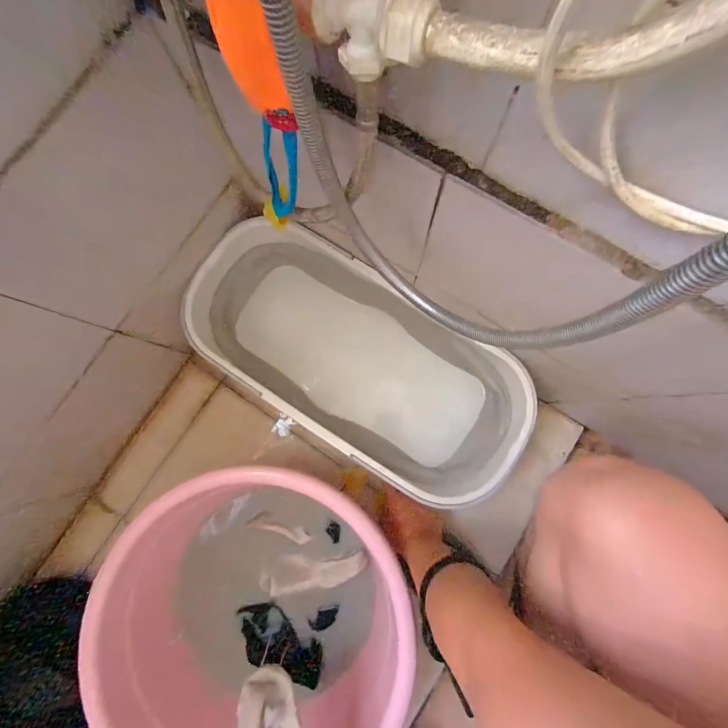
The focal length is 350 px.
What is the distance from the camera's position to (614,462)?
27.5 centimetres

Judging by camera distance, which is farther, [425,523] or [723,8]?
[425,523]

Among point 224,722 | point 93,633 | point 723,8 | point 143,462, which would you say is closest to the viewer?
point 723,8

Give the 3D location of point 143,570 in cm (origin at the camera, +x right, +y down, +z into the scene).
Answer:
(-30.3, 28.4, 47.4)

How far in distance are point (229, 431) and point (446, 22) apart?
650mm

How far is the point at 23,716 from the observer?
0.529 meters

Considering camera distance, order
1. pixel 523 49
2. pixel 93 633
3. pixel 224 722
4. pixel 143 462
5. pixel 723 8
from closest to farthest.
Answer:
1. pixel 723 8
2. pixel 523 49
3. pixel 93 633
4. pixel 224 722
5. pixel 143 462

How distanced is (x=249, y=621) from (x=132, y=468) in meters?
0.328

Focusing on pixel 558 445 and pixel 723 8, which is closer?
pixel 723 8

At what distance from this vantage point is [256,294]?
24.52 inches

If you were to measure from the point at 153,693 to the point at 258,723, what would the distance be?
0.190m

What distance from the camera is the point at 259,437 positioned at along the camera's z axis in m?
0.662

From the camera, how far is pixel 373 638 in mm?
506

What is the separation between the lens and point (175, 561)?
504 millimetres

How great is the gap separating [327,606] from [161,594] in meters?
0.246

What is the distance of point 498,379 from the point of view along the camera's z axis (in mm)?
545

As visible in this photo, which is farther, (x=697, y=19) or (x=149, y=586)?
(x=149, y=586)

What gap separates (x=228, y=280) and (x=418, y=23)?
0.487 m

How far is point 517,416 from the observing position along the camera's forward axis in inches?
20.43

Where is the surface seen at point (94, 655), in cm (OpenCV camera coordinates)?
(-33.9, 36.6, 43.4)

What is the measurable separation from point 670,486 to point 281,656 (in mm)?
557

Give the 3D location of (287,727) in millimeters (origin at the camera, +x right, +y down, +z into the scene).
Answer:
(-86, 405, 384)

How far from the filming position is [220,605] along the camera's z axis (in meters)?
0.541
